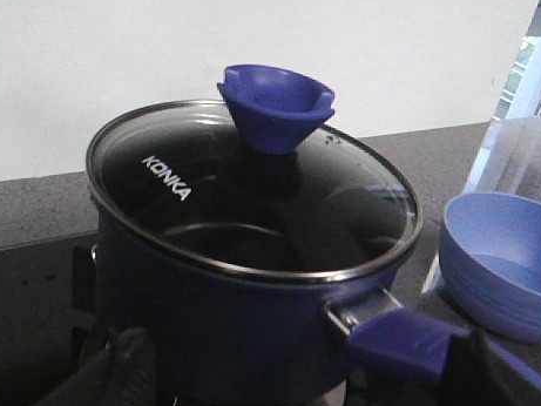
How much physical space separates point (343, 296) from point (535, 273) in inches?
13.14

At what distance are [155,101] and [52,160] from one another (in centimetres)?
10.5

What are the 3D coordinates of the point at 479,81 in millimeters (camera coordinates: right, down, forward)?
(291, -169, 796)

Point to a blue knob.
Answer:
(276, 103)

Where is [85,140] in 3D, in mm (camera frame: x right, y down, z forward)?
(-166, -56, 533)

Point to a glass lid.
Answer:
(245, 201)

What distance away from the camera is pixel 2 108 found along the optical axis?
47.9 centimetres

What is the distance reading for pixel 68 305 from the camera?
0.398m

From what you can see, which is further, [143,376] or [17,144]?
[17,144]

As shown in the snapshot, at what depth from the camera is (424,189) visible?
636 millimetres

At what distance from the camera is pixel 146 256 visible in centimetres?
23.6

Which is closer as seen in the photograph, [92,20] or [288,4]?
[92,20]

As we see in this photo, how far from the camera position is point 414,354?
20.9cm

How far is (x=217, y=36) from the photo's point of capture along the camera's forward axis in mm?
544

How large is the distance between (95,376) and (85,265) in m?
0.280

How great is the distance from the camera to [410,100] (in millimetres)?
740

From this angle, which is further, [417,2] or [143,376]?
[417,2]

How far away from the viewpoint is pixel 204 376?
25.9 cm

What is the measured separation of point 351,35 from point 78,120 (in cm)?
29.9
